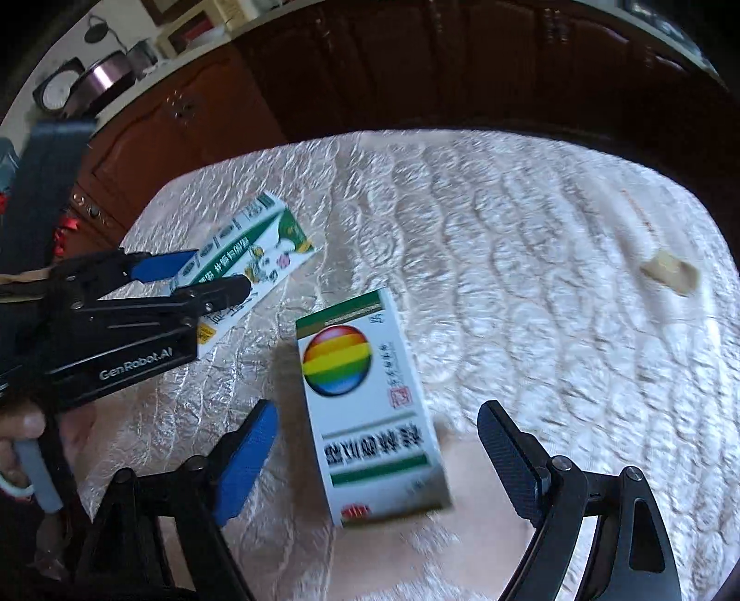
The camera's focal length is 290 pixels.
> how far is the spot at column 379, row 480 from the spot at column 225, row 347 in real life
Reply in plain English.
I get 0.137 meters.
> Would you say the spot at column 349, row 127 or the spot at column 207, row 149 is farther from the camera? Reply in plain English.
The spot at column 349, row 127, by depth.
> Distance of the spot at column 252, row 161 from the lens? Reply in plain English.
Looks like 0.283 meters.
